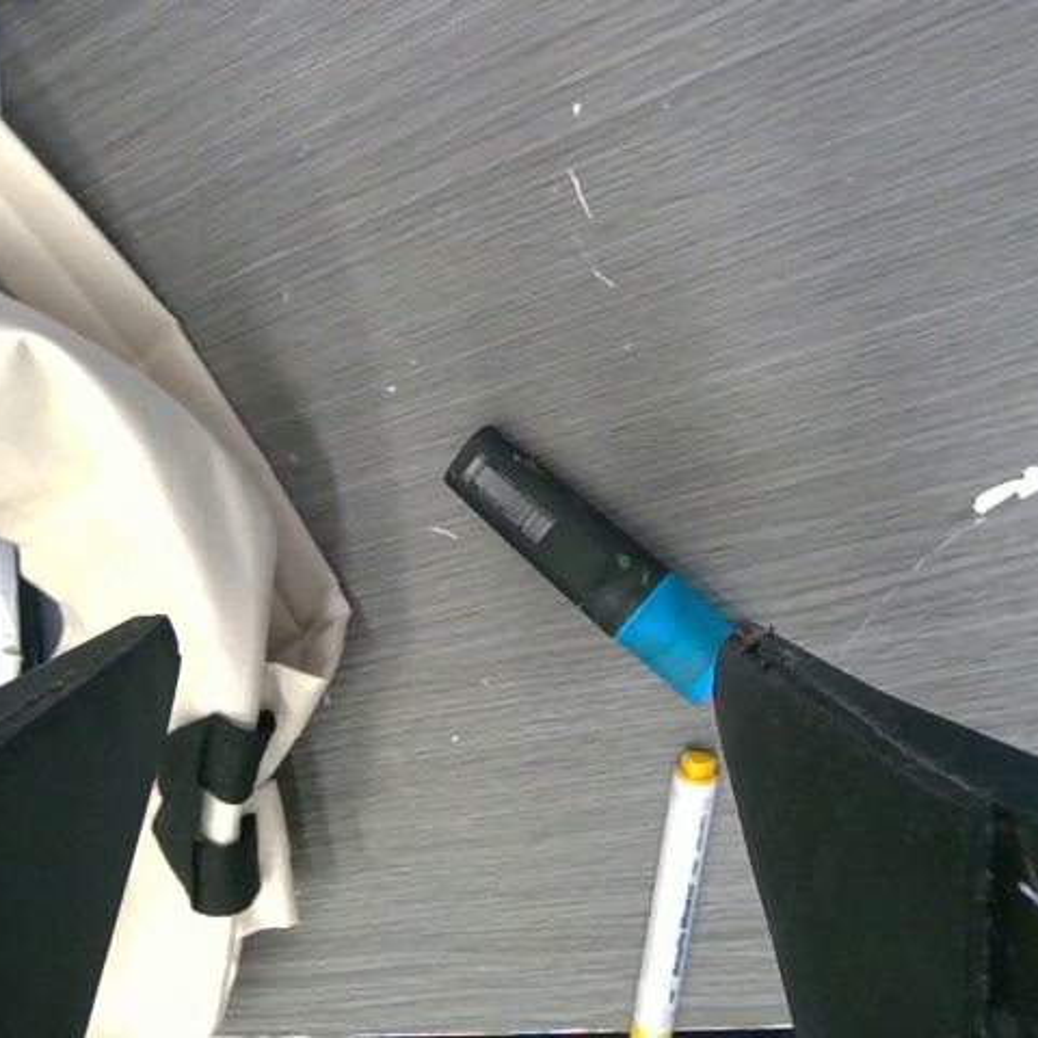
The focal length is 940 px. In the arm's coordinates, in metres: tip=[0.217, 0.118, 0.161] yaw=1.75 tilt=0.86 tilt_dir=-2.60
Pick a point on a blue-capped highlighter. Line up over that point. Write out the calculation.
Blue-capped highlighter: pixel (604, 571)
Spot straight below the gripper: (621, 556)
Gap right in the picture ~ -0.005 m
Gap up in the picture ~ -0.005 m
Picture right, in the arm's axes = (cos(yaw), sin(yaw)) = (cos(1.75), sin(1.75)) = (-0.178, 0.984)
Picture up, in the arm's axes = (-sin(yaw), cos(yaw)) = (-0.984, -0.178)
Move = gap right * picture right + gap up * picture up = -0.005 * (-0.178, 0.984) + (-0.005) * (-0.984, -0.178) = (0.006, -0.004) m
Goal = tip + move = (0.217, 0.118) + (0.006, -0.004) = (0.223, 0.114) m
Distance to move = sqrt(0.006**2 + (-0.004)**2) = 0.007 m
Lined up already (within 0.02 m)? 0.007 < 0.02, so yes
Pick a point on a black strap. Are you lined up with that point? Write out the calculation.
Black strap: pixel (208, 747)
Spot straight below the gripper: (621, 556)
Gap right in the picture ~ -0.116 m
Gap up in the picture ~ -0.058 m
Picture right, in the arm's axes = (cos(yaw), sin(yaw)) = (cos(1.75), sin(1.75)) = (-0.178, 0.984)
Picture up, in the arm's axes = (-sin(yaw), cos(yaw)) = (-0.984, -0.178)
Move = gap right * picture right + gap up * picture up = -0.116 * (-0.178, 0.984) + (-0.058) * (-0.984, -0.178) = (0.078, -0.104) m
Goal = tip + move = (0.217, 0.118) + (0.078, -0.104) = (0.295, 0.014) m
Distance to move = sqrt(0.078**2 + (-0.104)**2) = 0.130 m
Lined up (within 0.02 m)? 0.130 >= 0.02, so no
